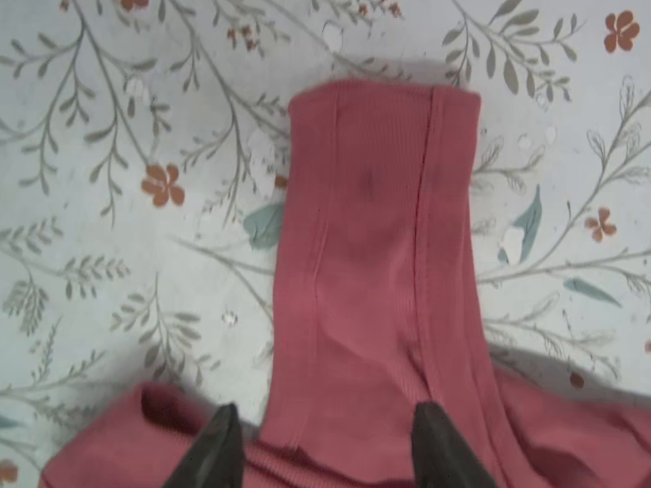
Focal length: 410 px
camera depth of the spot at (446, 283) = 17.7 cm
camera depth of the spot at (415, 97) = 16.2 cm
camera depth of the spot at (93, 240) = 18.0 cm
